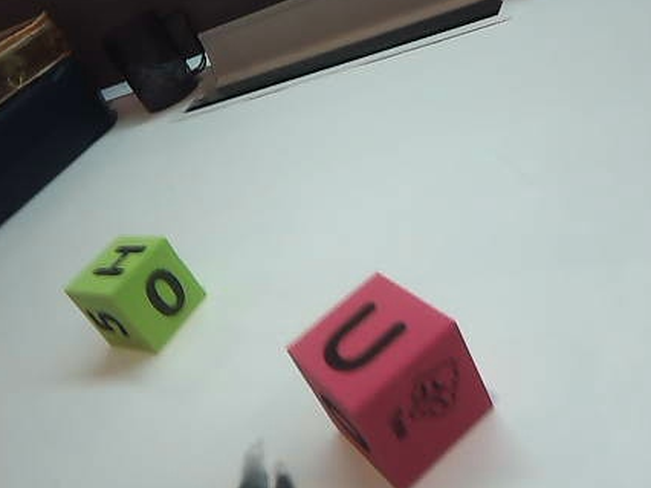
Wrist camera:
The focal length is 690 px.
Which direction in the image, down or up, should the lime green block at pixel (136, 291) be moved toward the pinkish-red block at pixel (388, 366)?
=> Down.
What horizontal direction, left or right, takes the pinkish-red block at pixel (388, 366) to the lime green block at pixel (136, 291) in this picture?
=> Left.
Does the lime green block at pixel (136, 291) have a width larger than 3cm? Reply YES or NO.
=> YES.
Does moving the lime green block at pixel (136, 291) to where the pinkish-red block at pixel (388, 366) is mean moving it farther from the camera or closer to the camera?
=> Closer.
